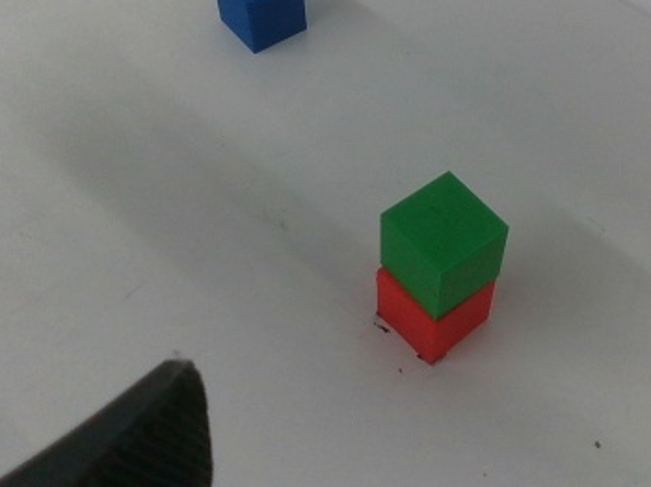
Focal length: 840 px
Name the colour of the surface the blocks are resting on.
White or light grey
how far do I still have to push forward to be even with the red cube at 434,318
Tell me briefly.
31.6 cm ahead.
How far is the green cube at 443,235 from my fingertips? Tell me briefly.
Approximately 32.0 cm.
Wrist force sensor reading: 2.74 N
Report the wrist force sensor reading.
2.74 N
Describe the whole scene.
A green cube sits on top of a red one on a pale, slightly marked surface. A blue block is partly visible at the top edge, and a dark gripper finger reaches in from the bottom left. Soft shadows fall across the surface.
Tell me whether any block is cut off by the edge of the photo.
Yes, one block is cut off by the top edge.
